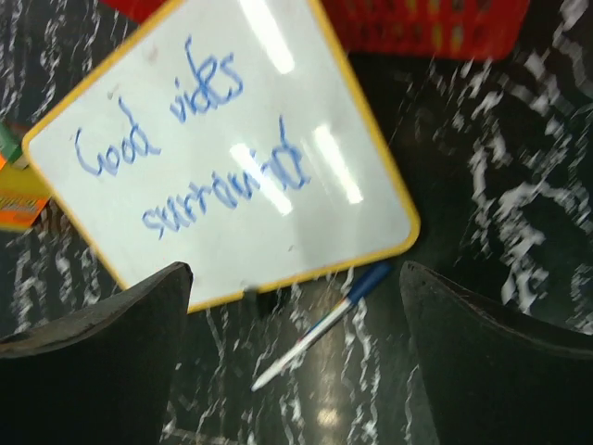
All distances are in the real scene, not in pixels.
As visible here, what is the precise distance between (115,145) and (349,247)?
0.200 m

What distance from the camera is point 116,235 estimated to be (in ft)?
1.098

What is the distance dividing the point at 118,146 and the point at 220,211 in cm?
9.6

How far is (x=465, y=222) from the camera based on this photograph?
0.902ft

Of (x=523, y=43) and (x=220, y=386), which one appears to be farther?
(x=220, y=386)

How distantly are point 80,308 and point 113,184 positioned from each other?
9.23 inches

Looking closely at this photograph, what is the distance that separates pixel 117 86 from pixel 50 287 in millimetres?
356

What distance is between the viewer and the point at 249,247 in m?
0.292

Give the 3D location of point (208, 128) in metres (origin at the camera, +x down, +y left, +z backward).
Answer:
(-0.069, 0.065, -0.256)

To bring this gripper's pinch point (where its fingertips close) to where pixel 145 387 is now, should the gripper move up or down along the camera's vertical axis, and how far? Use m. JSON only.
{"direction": "down", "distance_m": 0.028}

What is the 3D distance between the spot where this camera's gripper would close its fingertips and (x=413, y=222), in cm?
11.9

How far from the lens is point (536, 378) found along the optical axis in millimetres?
66

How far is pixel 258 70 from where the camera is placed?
0.754 feet

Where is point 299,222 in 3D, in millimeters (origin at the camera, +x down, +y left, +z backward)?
(-3, 0, -266)

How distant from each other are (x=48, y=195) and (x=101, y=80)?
13.04 inches

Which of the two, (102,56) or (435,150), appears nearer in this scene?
(435,150)

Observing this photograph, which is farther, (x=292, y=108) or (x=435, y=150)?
(x=435, y=150)

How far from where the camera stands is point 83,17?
542mm

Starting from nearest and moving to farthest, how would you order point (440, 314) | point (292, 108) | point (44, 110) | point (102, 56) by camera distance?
point (440, 314) < point (292, 108) < point (102, 56) < point (44, 110)

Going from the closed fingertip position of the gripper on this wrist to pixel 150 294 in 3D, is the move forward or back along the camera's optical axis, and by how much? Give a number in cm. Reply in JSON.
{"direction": "back", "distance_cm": 3.9}

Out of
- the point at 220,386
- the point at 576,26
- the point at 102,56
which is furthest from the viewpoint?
the point at 102,56

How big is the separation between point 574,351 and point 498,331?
0.061 ft

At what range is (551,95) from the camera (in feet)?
0.857

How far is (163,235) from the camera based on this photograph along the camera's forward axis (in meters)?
0.314

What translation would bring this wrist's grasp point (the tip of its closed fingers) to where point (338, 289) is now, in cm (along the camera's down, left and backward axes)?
(3.5, -3.5, -16.2)

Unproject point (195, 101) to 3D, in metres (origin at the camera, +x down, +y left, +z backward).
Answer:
(-0.086, 0.072, -0.248)

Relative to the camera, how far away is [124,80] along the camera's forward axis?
0.829 feet
